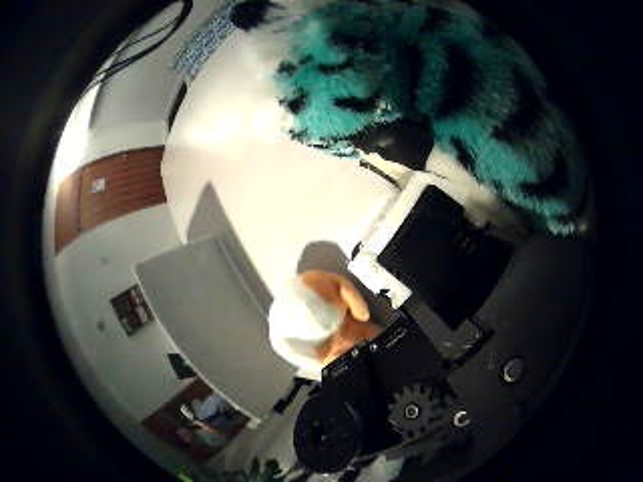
For this image, determine the depth of the point at (244, 157). Roughly is fine. Answer in a sentence. The depth is 18 centimetres.
For this image, determine the depth of the point at (350, 179). Roughly is fine. Answer in a sentence. The depth is 13 centimetres.
For this image, determine the depth of the point at (258, 308). Roughly is fine. Answer in a sentence. The depth is 25 centimetres.
For this image, determine the depth of the point at (294, 316). Roughly is fine. Answer in a sentence. The depth is 12 centimetres.
For this image, determine the depth of the point at (332, 252). Roughly is fine. Answer in a sentence. The depth is 16 centimetres.
For this image, determine the depth of the point at (264, 133). Roughly is fine. Answer in a sentence. The depth is 15 centimetres.
